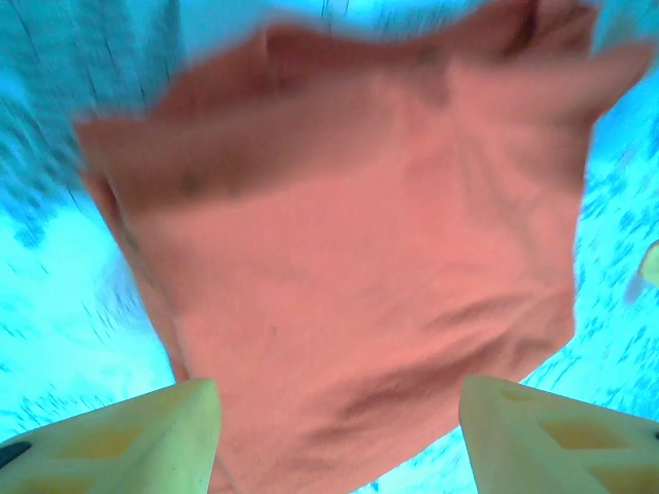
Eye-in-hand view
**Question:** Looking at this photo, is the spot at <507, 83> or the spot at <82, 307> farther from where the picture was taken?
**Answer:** the spot at <507, 83>

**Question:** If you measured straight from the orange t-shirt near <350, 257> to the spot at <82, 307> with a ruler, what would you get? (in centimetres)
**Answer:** 9.5 cm

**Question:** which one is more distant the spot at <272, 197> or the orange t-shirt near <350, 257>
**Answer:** the orange t-shirt near <350, 257>

